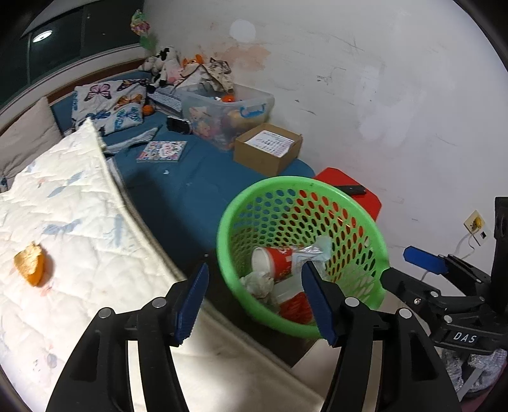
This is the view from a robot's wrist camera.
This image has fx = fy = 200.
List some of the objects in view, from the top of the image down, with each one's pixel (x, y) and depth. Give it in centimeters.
clear plastic storage bin: [219, 123], 76.6 cm
colorful book: [160, 151], 80.1 cm
brown cardboard box: [268, 165], 73.1 cm
red plastic stool: [369, 201], 62.7 cm
green plastic basket: [280, 211], 38.6 cm
clear plastic wrapper: [320, 252], 34.1 cm
red paper cup: [276, 262], 36.7 cm

